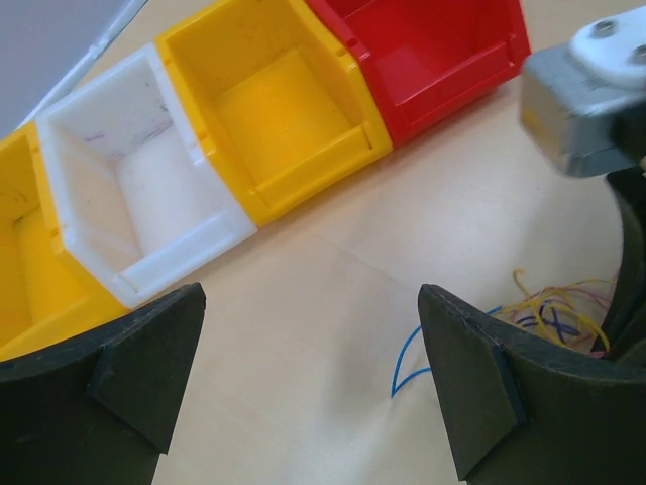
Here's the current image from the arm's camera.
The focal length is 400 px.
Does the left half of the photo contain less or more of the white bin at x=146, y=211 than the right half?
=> more
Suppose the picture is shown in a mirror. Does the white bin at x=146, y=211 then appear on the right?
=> yes
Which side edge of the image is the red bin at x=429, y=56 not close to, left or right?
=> left
